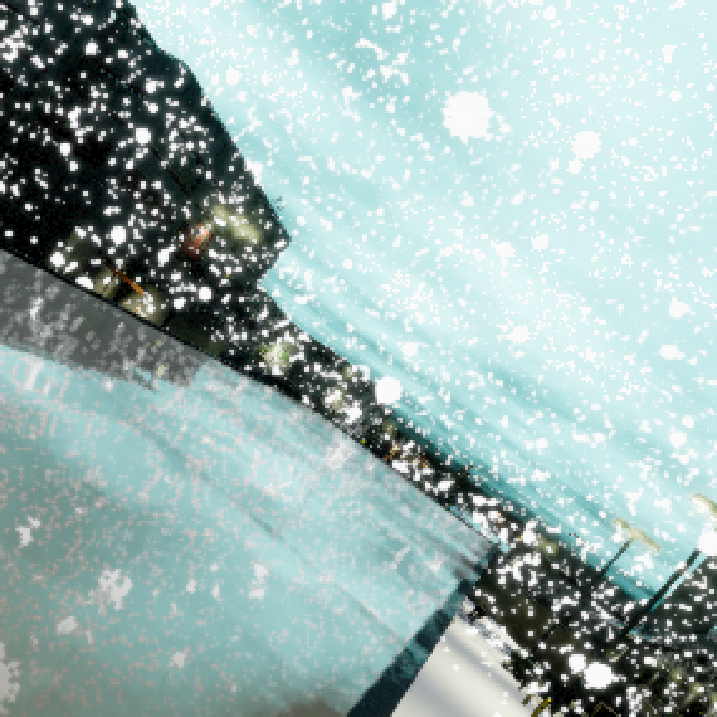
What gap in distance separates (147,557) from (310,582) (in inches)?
28.5

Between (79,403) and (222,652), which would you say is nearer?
(222,652)

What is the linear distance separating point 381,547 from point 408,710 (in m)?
16.8

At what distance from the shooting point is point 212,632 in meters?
1.21

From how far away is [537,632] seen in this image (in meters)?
52.2

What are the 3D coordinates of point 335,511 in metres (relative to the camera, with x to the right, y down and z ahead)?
(-0.10, 0.65, 3.38)

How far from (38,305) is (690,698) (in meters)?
56.9

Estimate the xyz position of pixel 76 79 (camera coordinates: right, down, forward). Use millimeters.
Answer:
(-16005, -15632, 46247)

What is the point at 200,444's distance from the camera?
8.72ft

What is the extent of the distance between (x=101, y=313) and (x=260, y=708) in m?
3.41

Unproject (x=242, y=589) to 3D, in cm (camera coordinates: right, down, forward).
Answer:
(-22, 45, 153)

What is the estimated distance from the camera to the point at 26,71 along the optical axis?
4653cm

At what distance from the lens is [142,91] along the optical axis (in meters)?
45.2

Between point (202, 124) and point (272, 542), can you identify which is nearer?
point (272, 542)

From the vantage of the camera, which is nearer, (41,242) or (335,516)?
(335,516)

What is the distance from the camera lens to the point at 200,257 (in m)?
52.8

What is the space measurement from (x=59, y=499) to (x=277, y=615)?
51 cm

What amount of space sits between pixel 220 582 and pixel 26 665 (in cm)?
72

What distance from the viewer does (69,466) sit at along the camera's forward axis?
1.47 m

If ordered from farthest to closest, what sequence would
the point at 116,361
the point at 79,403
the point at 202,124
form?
1. the point at 202,124
2. the point at 116,361
3. the point at 79,403

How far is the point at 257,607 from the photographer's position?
4.89 feet

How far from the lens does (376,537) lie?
352 centimetres

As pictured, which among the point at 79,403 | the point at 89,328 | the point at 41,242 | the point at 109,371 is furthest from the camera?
the point at 41,242
